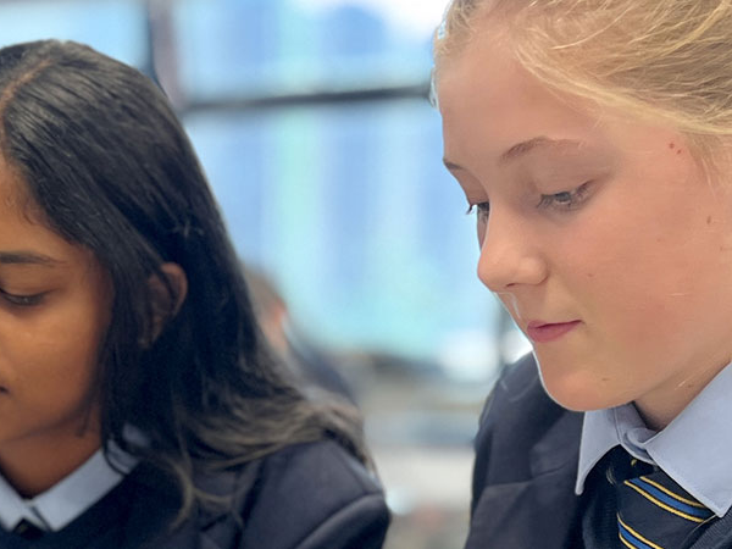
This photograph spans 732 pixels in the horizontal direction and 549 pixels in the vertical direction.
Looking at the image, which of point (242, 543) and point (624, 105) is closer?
point (624, 105)

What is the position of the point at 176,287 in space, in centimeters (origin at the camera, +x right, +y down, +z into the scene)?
(-15, 1, 117)

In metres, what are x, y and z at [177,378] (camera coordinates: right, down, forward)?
(-0.15, 0.08, 1.19)

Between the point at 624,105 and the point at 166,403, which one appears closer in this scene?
the point at 624,105

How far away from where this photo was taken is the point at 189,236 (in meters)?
1.16

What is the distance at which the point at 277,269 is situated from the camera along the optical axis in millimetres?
4463

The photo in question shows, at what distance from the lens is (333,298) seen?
14.7ft

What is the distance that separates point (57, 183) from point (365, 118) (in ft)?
10.9

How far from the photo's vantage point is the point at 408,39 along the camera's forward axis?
4.29m

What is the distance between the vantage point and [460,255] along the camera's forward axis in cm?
440

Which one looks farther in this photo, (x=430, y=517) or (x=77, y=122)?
(x=430, y=517)

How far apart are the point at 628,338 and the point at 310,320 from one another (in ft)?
11.5

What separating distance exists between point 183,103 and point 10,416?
3308 millimetres

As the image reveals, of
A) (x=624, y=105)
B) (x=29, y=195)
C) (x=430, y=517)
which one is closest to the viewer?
(x=624, y=105)

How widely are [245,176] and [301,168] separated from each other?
0.56ft

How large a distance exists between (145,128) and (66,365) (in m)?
0.19

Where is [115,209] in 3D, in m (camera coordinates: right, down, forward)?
(-0.18, -0.05, 1.10)

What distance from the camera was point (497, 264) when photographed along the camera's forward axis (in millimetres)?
924

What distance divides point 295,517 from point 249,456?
7 cm

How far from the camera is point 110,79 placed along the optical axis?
1.13 m

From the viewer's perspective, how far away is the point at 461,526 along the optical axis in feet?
12.5

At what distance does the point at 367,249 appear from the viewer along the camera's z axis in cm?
445

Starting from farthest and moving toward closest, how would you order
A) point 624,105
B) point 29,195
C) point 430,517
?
point 430,517, point 29,195, point 624,105
